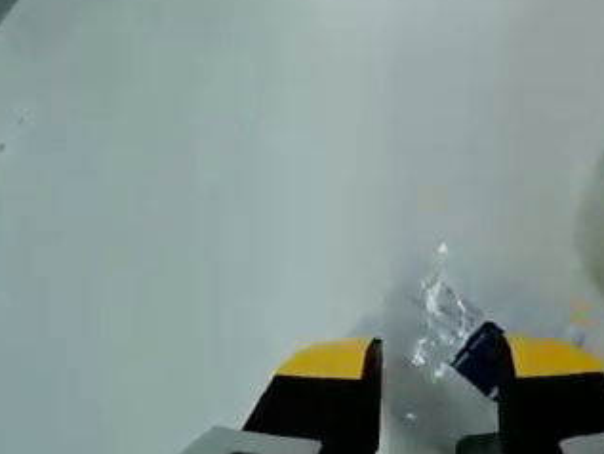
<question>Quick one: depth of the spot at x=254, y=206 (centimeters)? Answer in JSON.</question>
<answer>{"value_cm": 18.4}</answer>
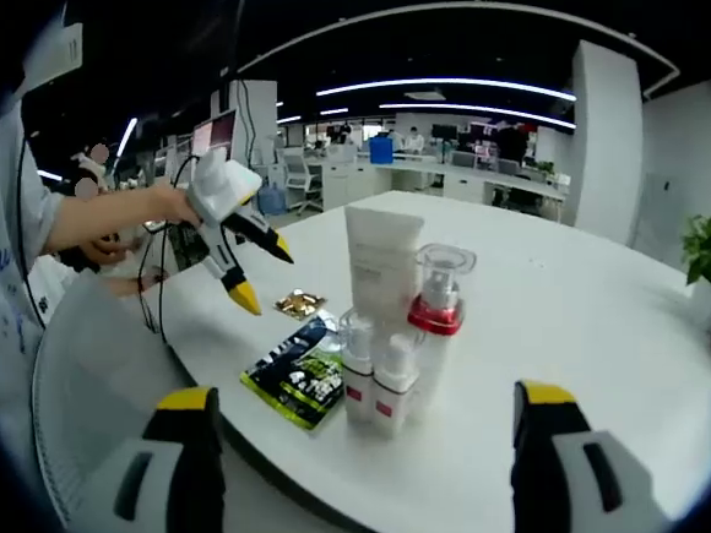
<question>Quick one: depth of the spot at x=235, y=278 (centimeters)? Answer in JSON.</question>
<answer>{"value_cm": 29.4}</answer>
